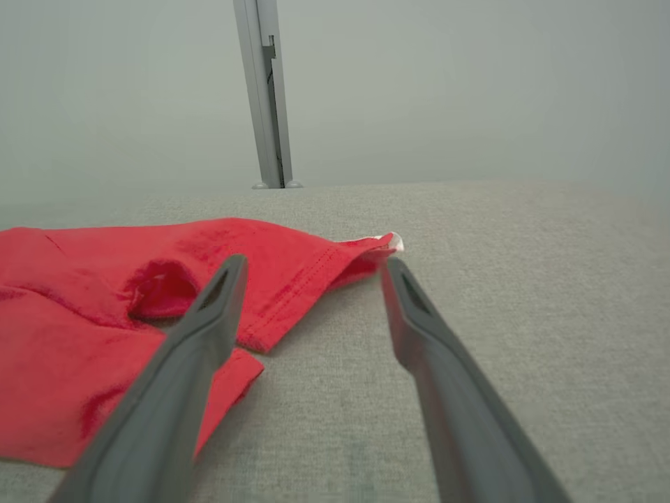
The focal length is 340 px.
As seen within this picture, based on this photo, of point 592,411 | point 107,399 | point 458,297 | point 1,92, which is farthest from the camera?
point 1,92

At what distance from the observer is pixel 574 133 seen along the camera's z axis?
62.3 cm

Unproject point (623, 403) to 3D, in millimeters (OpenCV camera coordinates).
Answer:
(143, 75, 169)

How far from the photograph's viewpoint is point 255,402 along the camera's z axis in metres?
0.168

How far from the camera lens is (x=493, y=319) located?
8.38 inches

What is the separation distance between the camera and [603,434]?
0.516 feet

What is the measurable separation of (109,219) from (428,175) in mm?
548

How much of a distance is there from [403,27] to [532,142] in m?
0.314

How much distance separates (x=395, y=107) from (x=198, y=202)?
0.405 m

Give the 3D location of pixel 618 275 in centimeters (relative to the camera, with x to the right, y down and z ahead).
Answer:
(20.4, 1.7, 24.9)

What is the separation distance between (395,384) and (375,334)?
33mm

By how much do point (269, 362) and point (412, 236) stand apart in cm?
16.4

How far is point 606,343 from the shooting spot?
0.653 feet

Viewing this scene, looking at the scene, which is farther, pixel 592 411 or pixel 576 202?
pixel 576 202

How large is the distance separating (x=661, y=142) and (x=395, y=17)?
54.2 cm

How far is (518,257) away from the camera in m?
0.265

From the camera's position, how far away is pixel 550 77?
0.575 meters

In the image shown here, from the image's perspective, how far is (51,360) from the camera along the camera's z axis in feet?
0.502

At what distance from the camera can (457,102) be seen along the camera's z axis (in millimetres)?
601

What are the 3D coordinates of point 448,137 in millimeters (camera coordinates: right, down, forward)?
(208, -211, 634)

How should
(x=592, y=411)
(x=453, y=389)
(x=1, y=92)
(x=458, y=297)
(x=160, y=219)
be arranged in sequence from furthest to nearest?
(x=1, y=92), (x=160, y=219), (x=458, y=297), (x=592, y=411), (x=453, y=389)

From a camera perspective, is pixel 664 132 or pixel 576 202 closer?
pixel 576 202
